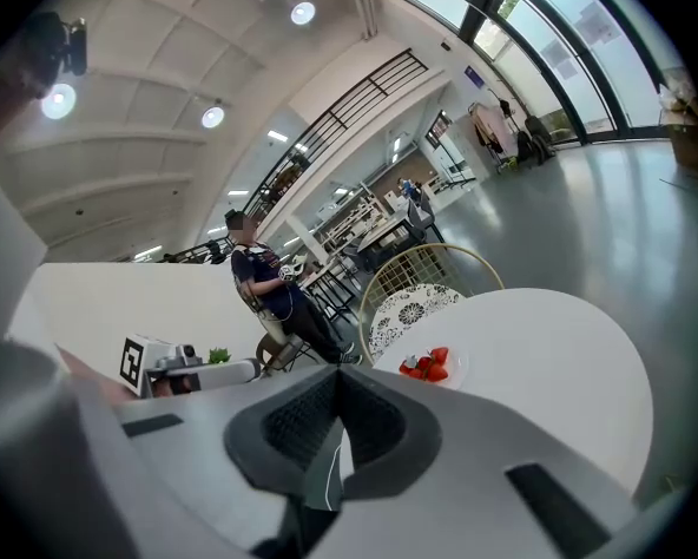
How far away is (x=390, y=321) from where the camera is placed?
70.0cm

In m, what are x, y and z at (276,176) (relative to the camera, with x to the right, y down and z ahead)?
(-2.019, -2.916, 4.392)

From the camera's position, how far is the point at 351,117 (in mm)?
3396

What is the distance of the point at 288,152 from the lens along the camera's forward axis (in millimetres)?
3991

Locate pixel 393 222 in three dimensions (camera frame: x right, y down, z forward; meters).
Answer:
(0.459, -0.592, 1.778)

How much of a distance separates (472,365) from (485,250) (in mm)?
2040

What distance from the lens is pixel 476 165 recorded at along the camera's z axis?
3152mm

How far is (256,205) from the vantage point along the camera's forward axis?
4928mm

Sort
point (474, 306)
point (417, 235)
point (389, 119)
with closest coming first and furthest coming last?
1. point (474, 306)
2. point (417, 235)
3. point (389, 119)

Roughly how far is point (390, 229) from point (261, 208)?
15.785 feet

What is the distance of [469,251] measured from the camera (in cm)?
55.2

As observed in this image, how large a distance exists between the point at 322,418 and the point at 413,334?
379mm

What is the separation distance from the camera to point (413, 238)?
170.6 cm

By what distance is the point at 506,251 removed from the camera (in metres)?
1.467

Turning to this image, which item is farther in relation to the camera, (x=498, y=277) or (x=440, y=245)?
(x=440, y=245)

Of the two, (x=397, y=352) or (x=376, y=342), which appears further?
(x=376, y=342)

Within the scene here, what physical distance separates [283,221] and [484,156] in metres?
5.086

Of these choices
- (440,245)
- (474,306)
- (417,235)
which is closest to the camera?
(474,306)

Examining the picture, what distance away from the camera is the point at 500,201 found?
2166 mm

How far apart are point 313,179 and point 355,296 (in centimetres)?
318.3

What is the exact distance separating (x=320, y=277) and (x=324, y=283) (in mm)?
208

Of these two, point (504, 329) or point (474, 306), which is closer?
point (504, 329)

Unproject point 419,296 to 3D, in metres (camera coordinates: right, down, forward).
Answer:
(0.282, 0.068, 0.690)
